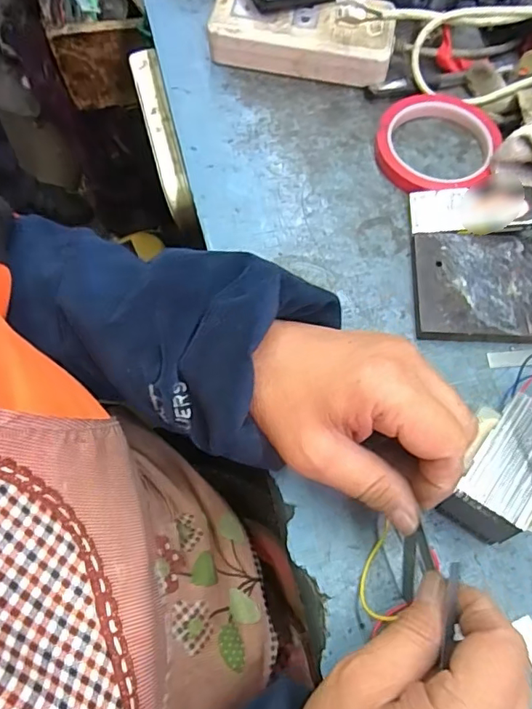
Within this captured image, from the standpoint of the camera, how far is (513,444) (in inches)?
10.08

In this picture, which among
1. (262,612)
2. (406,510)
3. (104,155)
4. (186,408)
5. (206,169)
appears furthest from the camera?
(104,155)

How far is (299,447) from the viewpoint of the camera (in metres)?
0.245

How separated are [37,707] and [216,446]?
13.1cm

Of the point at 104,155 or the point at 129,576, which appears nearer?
the point at 129,576

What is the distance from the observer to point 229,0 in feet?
1.464

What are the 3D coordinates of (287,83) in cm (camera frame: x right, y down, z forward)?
(2.0, -22.8, 45.3)

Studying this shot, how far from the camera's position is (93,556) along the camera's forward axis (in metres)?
0.204

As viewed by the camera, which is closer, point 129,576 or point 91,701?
point 91,701

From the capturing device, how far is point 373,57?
1.387 feet

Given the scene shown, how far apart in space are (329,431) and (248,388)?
1.77 inches

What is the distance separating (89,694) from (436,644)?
139mm

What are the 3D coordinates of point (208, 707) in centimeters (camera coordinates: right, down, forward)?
(-3.1, 19.4, 27.5)

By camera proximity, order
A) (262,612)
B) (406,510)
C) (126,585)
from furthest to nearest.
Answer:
(262,612)
(406,510)
(126,585)

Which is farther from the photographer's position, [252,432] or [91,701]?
[252,432]

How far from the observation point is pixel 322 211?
1.297ft

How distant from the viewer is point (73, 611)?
0.612 ft

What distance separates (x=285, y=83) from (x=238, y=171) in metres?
0.103

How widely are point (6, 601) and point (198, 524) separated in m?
0.165

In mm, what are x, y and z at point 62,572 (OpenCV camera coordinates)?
(-74, 80, 191)

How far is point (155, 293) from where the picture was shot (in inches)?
11.42

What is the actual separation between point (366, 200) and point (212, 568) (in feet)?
0.938

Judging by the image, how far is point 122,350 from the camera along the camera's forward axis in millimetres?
282
